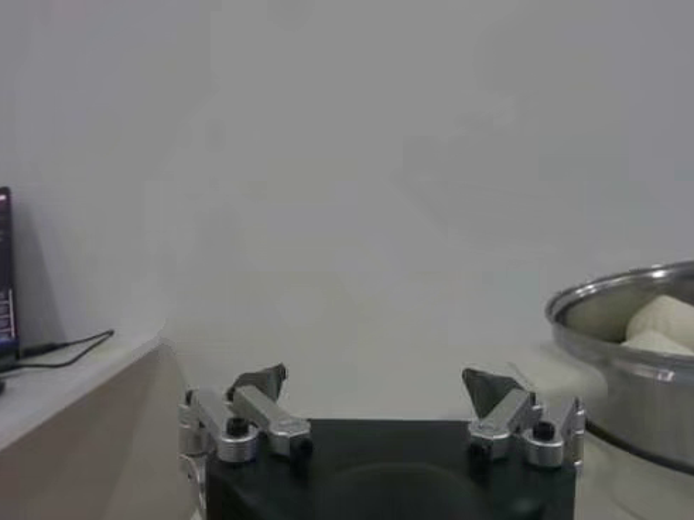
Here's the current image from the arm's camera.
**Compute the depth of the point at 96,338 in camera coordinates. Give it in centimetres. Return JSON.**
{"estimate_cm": 69.4}

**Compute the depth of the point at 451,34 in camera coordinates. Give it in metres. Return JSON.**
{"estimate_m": 0.622}

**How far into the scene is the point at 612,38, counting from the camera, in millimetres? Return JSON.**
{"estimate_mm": 601}

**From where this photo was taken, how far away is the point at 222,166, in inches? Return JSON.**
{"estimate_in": 26.4}

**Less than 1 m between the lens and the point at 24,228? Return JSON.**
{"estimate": true}

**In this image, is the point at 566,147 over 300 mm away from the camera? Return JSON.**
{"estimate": true}

